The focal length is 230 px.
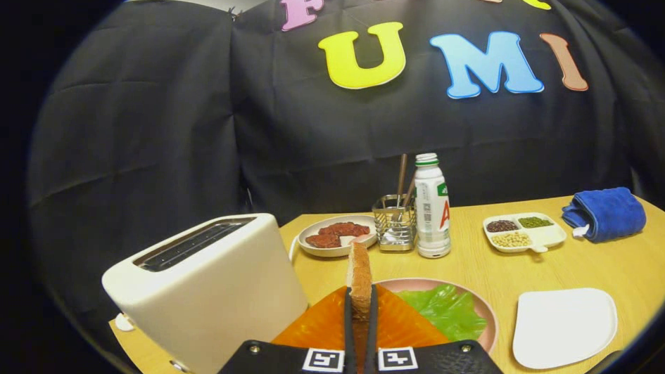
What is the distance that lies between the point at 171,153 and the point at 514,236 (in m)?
1.031

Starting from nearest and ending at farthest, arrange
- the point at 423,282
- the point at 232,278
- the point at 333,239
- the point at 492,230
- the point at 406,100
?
1. the point at 232,278
2. the point at 423,282
3. the point at 492,230
4. the point at 333,239
5. the point at 406,100

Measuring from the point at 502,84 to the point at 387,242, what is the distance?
2.128ft

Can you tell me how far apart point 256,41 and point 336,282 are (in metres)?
1.163

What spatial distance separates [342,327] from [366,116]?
0.707 metres

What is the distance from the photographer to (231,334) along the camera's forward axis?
0.144 metres

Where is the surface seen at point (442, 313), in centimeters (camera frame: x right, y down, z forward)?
(11.9, 16.4, 20.1)

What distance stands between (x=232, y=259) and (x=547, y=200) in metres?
0.714

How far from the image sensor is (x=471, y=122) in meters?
0.572

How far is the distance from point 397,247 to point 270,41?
106.6 centimetres

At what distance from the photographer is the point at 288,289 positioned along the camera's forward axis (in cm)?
24.5

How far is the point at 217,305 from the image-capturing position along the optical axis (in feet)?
0.484

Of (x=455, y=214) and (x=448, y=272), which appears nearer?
(x=448, y=272)

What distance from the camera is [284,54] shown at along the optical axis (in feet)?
2.601

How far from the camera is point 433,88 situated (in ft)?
1.976

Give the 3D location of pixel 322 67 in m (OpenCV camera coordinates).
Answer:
(-0.052, -0.498, 0.737)

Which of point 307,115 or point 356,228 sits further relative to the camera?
point 307,115

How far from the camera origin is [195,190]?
2.526 ft

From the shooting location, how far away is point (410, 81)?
62.6 cm

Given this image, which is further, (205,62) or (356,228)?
(205,62)

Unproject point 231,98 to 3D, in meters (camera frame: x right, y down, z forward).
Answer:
(-0.483, -0.475, 0.932)

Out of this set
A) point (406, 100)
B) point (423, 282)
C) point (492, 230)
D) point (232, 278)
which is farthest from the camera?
point (406, 100)

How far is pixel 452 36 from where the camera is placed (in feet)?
1.726
